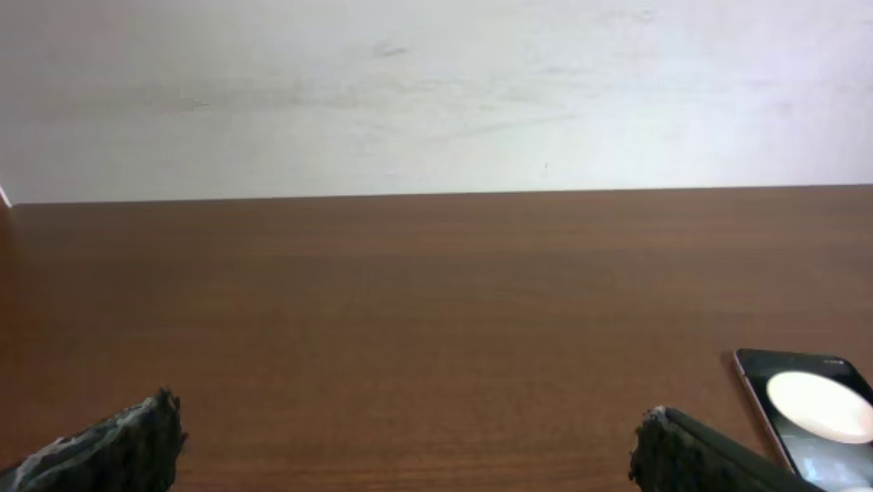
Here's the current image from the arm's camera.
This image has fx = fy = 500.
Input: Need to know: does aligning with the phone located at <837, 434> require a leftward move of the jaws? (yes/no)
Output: no
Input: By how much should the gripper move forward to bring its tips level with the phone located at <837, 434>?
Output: 140 millimeters forward.
